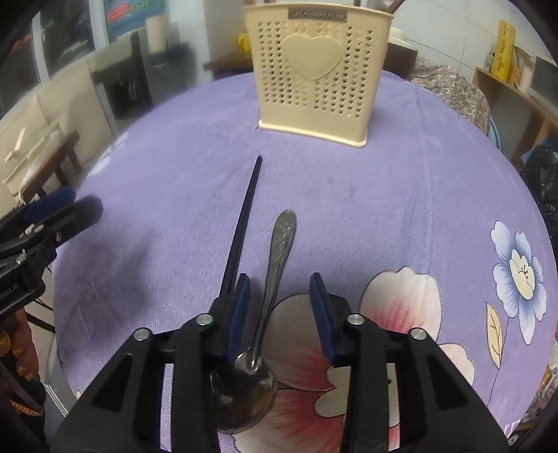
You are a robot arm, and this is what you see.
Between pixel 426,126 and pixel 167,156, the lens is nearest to pixel 167,156.
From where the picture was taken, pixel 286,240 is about fifteen centimetres away.
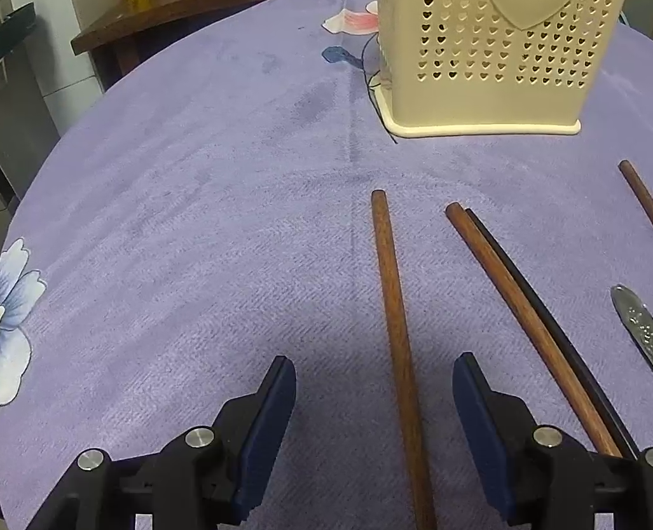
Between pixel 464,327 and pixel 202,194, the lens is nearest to pixel 464,327.
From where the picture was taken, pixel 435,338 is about fourteen centimetres away.
